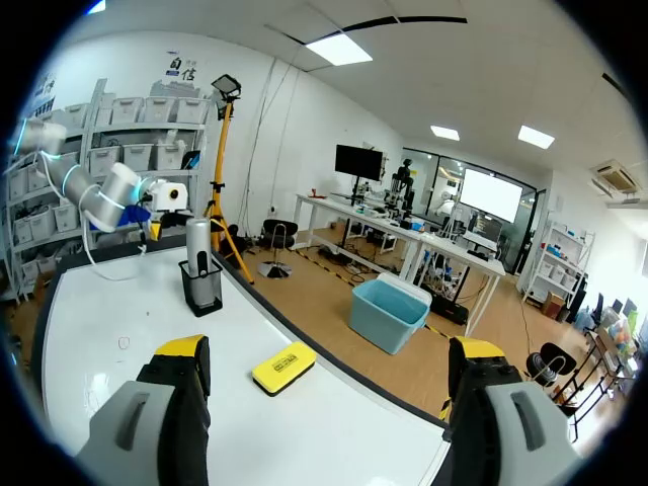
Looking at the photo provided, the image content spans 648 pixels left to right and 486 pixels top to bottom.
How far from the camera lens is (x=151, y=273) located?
0.439 m

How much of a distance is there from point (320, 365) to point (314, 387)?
0.170 feet

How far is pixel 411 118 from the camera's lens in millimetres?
3658

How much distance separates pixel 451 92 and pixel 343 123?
6.643 feet

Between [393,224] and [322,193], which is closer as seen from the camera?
[393,224]

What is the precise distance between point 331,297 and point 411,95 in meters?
3.265

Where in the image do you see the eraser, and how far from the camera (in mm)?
(285, 368), 289 mm

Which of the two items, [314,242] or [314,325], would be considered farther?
[314,242]

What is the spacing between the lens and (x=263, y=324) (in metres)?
0.406

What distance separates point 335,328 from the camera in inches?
61.20

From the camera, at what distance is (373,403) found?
27.1 centimetres

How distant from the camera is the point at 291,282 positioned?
2.059 m

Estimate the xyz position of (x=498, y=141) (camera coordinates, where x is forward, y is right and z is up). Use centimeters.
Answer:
(283.1, 336.5, 212.2)

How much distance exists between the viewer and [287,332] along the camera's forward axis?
40.2cm

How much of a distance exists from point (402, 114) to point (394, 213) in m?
2.509

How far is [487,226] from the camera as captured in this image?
1648mm

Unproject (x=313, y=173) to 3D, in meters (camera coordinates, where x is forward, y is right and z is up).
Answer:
(3.370, -0.263, 1.226)
